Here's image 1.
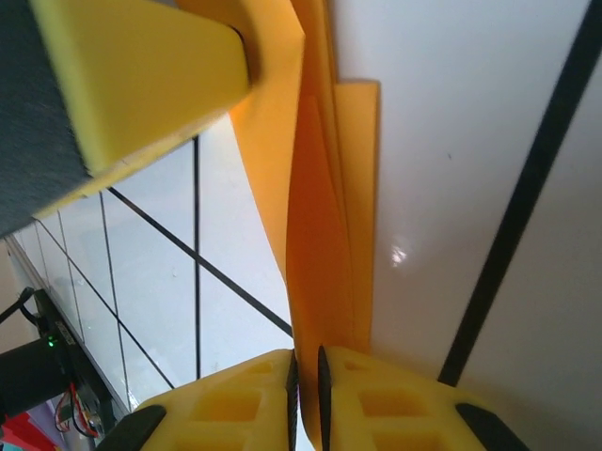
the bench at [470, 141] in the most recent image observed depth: 66mm
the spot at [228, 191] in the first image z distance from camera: 122mm
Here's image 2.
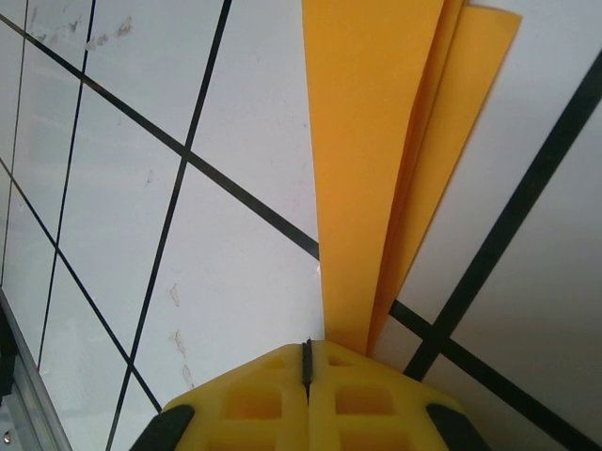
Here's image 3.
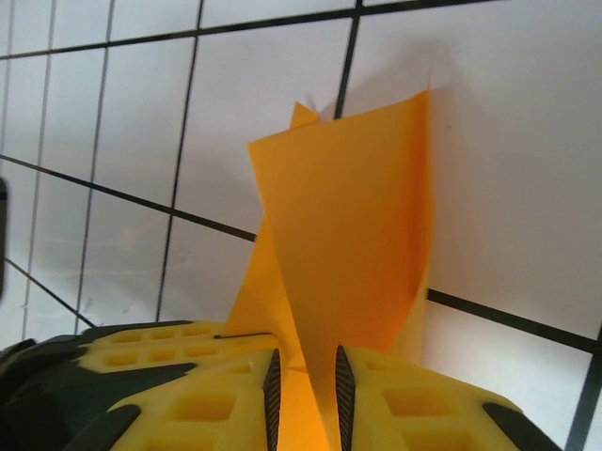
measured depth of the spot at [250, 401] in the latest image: 66mm
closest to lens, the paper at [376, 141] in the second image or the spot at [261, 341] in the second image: the paper at [376, 141] in the second image
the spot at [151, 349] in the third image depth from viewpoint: 121mm
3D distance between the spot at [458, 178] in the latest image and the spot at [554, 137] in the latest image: 29mm
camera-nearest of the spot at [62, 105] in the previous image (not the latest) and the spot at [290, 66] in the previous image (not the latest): the spot at [290, 66] in the previous image (not the latest)
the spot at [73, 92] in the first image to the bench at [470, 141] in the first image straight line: 70mm
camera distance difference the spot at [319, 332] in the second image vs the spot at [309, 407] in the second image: 36mm
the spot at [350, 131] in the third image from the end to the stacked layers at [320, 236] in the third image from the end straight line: 26mm
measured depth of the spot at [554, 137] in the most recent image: 108mm
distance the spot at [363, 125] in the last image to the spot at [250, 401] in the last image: 96mm
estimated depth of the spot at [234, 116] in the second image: 114mm
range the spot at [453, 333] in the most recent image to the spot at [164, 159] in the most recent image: 180mm
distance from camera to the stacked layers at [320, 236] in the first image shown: 90mm
